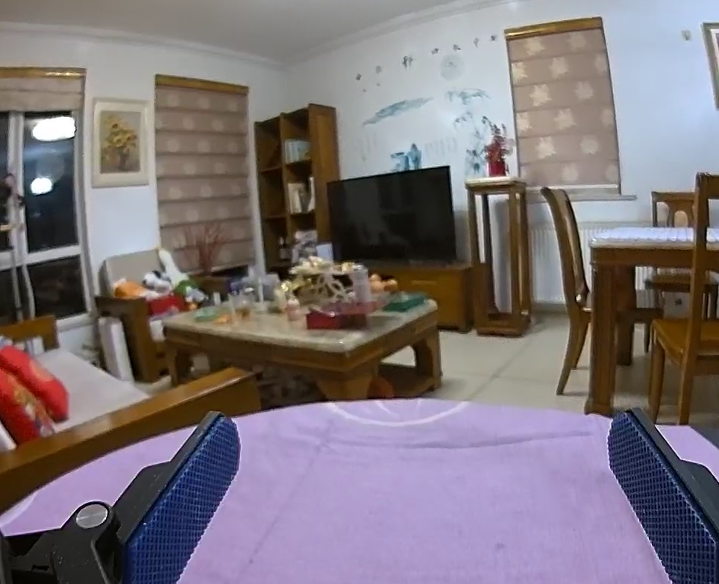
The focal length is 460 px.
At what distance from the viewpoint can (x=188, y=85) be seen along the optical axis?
3.789 meters

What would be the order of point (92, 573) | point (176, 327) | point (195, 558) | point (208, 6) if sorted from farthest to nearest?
point (208, 6) → point (176, 327) → point (195, 558) → point (92, 573)

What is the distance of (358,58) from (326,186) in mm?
1316

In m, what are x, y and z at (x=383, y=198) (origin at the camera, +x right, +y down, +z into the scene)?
(0.190, -0.765, 3.732)

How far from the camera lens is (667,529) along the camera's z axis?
0.070 metres

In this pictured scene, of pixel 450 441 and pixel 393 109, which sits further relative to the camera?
pixel 393 109

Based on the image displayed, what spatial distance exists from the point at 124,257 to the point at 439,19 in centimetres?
330.9

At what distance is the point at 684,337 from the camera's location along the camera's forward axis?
1.297 m

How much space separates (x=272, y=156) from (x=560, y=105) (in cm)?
274.6

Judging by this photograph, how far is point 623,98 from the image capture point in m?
2.822

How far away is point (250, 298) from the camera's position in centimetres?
267.5

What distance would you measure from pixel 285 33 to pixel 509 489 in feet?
14.879

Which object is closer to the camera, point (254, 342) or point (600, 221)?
point (254, 342)

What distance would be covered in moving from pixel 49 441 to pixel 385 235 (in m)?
3.209

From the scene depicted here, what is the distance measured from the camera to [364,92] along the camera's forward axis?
13.457 feet

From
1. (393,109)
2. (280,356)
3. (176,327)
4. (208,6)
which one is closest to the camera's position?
(280,356)

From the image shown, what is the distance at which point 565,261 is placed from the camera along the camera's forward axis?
6.531ft

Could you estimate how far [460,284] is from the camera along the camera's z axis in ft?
10.840

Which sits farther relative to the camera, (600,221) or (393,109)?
(393,109)

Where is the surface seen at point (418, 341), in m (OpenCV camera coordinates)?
(0.282, 0.236, 2.201)

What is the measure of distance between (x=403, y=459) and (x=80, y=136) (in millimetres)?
3793

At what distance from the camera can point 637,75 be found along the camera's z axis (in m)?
2.716

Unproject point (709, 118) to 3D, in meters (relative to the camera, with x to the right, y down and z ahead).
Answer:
(2.470, -1.284, 2.457)
